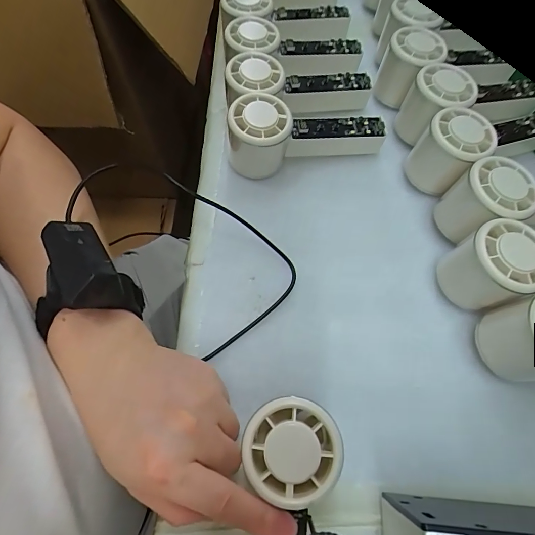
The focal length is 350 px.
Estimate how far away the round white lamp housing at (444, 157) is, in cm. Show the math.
Opposite edges: (407, 179), (485, 118)
Actual span ~ 9.2 cm
Apparent span = sqrt((485 - 407)**2 + (179 - 118)**2) = 99 px
Depth = focal length * actual span / apparent span = 350 * 9.2 / 99 = 32.5 cm
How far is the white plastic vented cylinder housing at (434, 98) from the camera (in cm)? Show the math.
Opposite edges: (394, 130), (472, 77)
Actual span ~ 9.1 cm
Apparent span = sqrt((472 - 394)**2 + (130 - 77)**2) = 94 px
Depth = focal length * actual span / apparent span = 350 * 9.1 / 94 = 33.9 cm
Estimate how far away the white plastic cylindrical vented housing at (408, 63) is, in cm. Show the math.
Opposite edges: (437, 33), (375, 97)
Actual span ~ 9.3 cm
Apparent span = sqrt((437 - 375)**2 + (97 - 33)**2) = 89 px
Depth = focal length * actual span / apparent span = 350 * 9.3 / 89 = 36.6 cm
